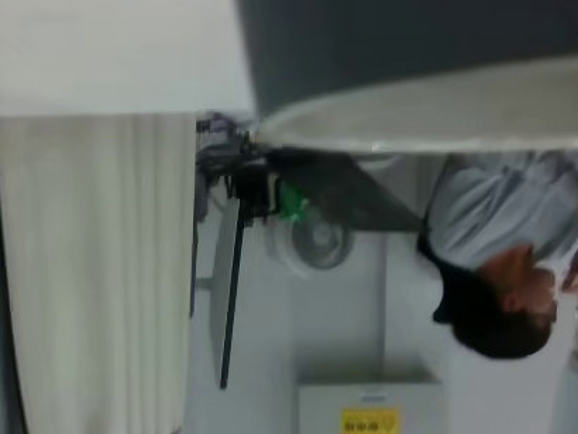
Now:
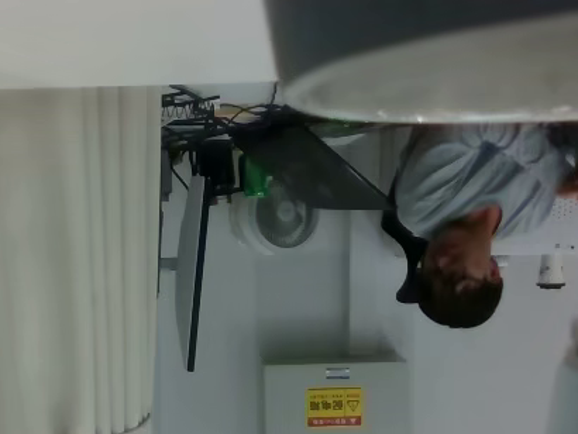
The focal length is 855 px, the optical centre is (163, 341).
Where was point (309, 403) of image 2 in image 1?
[344, 424]
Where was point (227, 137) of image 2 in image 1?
[263, 161]
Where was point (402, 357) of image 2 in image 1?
[438, 379]
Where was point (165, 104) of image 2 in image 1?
[200, 130]
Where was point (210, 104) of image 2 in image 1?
[245, 130]
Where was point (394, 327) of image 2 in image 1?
[430, 350]
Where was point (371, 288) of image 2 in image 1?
[407, 310]
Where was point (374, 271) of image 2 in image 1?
[410, 293]
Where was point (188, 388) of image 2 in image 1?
[222, 407]
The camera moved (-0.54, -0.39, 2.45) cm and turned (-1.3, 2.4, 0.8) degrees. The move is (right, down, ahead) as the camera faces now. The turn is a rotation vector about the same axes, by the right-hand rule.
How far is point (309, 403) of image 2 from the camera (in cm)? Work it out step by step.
Match in image 1: (344, 424)
Lens distortion: small
Corrected for the turn = (344, 424) rotated by (1.3, -2.4, -0.8) degrees = (308, 402)
Disparity in x = 308 - 309 = -1 px, too small to triangulate
Depth ~ 307.8 cm
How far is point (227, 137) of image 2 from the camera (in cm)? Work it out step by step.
Match in image 1: (263, 161)
Lens distortion: small
Corrected for the turn = (263, 161) rotated by (1.3, -2.4, -0.8) degrees = (225, 140)
Disparity in y = 140 - 137 = 3 px, too small to triangulate
Depth ~ 185.5 cm
